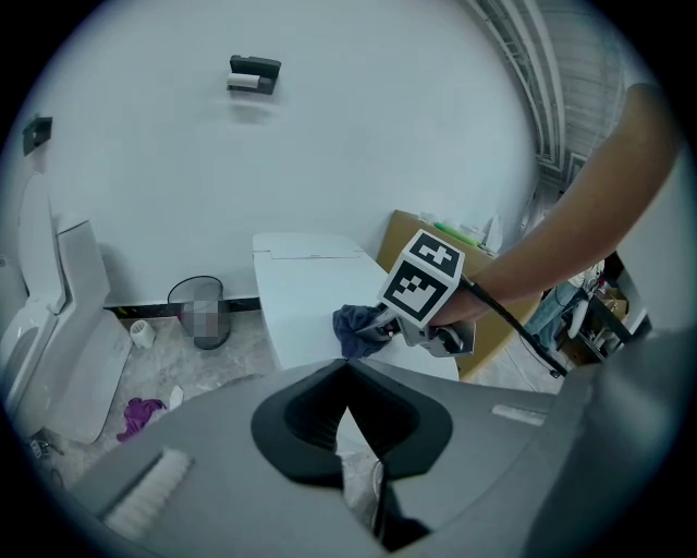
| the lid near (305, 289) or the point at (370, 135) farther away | point at (370, 135) |
